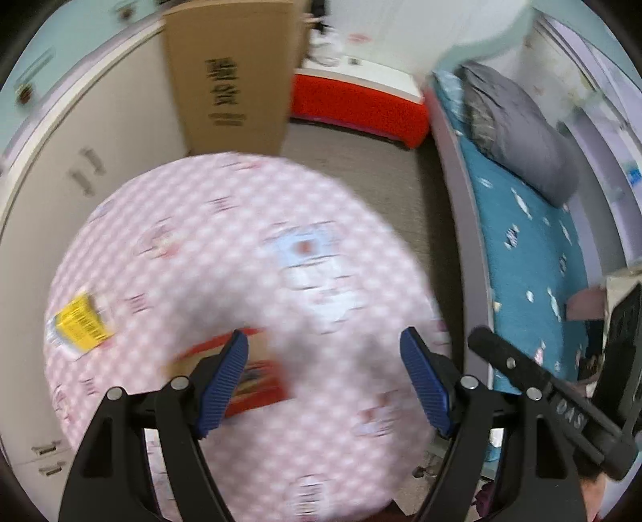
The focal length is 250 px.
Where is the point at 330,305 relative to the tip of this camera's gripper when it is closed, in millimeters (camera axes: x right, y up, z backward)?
(7, -6, -137)

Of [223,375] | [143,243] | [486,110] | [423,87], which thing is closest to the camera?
[223,375]

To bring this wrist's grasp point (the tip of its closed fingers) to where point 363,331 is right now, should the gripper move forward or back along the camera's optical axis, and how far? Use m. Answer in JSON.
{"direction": "forward", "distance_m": 0.135}

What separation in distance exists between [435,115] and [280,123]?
2.809ft

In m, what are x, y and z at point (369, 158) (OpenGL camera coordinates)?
(0.258, 0.620, -1.276)

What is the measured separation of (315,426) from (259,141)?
3.481 feet

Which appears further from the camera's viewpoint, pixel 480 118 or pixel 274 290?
pixel 480 118

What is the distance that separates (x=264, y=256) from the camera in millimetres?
270

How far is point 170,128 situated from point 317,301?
3.298ft

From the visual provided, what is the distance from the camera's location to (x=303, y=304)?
26.2cm

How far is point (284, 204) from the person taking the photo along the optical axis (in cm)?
29.4

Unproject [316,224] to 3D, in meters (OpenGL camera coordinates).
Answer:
(-0.008, 0.053, -0.294)

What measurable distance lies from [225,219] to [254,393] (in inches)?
7.71

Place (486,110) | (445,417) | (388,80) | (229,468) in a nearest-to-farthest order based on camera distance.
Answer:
(445,417)
(229,468)
(486,110)
(388,80)

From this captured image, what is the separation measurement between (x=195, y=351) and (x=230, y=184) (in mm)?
206

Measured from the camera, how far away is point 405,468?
22.0cm

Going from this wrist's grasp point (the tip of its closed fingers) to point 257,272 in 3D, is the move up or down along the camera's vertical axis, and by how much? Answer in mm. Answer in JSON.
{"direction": "up", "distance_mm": 31}

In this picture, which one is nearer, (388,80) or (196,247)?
(196,247)

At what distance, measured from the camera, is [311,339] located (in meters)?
0.253

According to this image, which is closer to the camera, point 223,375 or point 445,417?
point 445,417

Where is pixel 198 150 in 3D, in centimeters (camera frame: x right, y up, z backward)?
(-59.6, 56.3, -97.0)

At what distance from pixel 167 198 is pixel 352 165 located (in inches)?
44.56

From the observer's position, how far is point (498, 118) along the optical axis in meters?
0.740

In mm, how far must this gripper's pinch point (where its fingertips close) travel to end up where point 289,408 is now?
150

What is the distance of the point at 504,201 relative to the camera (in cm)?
82.8

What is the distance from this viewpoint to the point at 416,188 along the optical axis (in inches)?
50.24

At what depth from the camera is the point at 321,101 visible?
106.1cm
